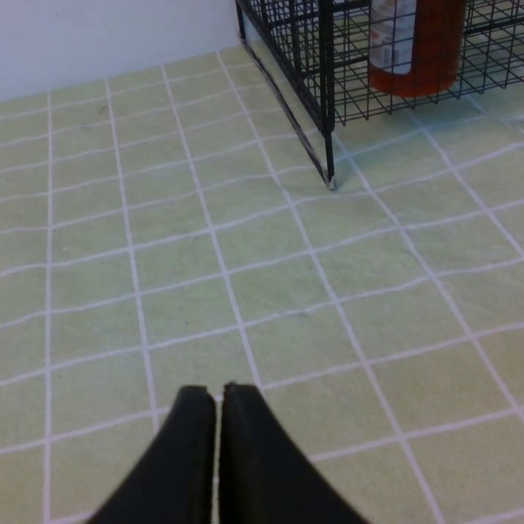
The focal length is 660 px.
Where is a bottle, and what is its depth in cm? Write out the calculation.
Position in the image: (415, 31)
Edges: (370, 48), (461, 48)
Size in pixels = 461 - 370 = 91 px
Real size: about 4.9 cm
Depth = focal length * real size / size in pixels = 660 * 4.9 / 91 = 35.5 cm
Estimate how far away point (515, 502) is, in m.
0.24
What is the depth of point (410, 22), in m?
0.35
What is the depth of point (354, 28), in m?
0.54
